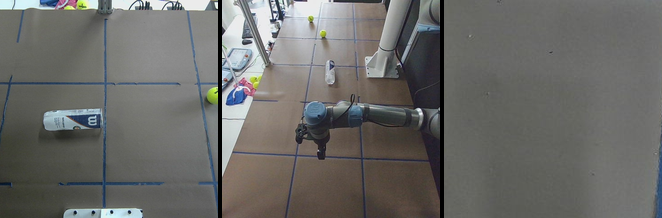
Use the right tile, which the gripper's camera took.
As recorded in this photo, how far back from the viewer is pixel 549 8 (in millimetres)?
366

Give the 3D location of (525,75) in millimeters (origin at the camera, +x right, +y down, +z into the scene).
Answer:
(-24, -30, 374)

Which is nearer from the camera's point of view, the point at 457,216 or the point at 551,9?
the point at 551,9

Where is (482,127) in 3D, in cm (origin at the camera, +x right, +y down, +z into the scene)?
(-6.2, 1.6, 38.4)

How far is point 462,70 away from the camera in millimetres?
384

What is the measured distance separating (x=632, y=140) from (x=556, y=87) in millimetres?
83

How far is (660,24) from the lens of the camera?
34.8 cm

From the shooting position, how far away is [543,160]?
37.5cm

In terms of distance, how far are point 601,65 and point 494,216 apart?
0.167 meters

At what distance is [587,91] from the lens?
36.4 cm

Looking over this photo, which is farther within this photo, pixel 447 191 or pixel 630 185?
pixel 447 191

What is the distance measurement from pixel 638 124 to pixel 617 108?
2.4cm

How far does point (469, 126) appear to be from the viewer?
386 millimetres

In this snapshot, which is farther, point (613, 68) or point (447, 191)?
point (447, 191)

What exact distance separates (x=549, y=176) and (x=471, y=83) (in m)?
0.109

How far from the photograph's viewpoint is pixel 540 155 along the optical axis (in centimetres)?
37.5

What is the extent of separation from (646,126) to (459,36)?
185 mm

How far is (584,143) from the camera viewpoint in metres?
0.367

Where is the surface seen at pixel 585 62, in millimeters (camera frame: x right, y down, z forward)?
(29, -41, 363)

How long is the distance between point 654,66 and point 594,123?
0.241 feet

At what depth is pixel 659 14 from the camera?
348 mm
